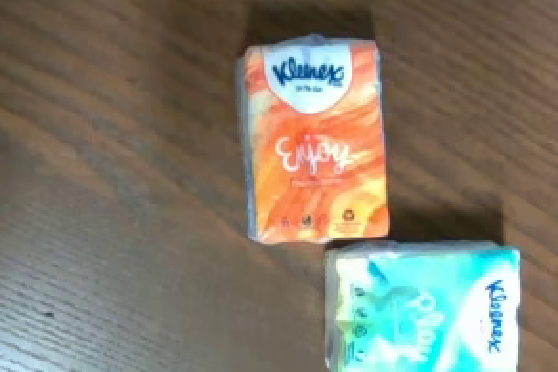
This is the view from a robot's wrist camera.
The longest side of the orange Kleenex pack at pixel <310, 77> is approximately 7.5 centimeters.
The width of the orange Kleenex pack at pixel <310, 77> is 5.3 centimeters.
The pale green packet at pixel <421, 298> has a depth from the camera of 23.6 centimeters.
